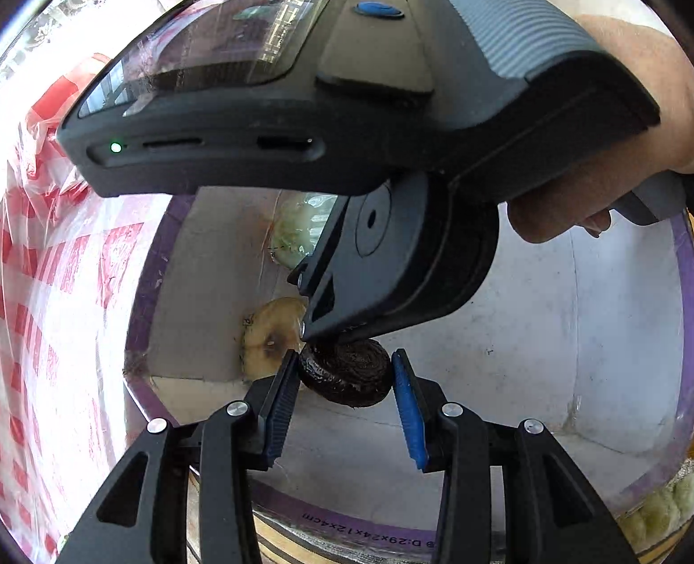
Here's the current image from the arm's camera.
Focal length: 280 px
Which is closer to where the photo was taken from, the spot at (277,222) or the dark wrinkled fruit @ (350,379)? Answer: For the spot at (277,222) versus the dark wrinkled fruit @ (350,379), closer to the camera is the dark wrinkled fruit @ (350,379).
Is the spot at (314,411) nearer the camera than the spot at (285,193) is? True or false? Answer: true
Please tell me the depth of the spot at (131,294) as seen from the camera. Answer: The spot at (131,294) appears at a camera distance of 0.110m.
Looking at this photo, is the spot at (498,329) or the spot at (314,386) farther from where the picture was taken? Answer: Between the spot at (498,329) and the spot at (314,386), the greater distance from the camera belongs to the spot at (498,329).
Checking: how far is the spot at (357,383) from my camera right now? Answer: Seen from the camera, the spot at (357,383) lies at a depth of 0.101m.
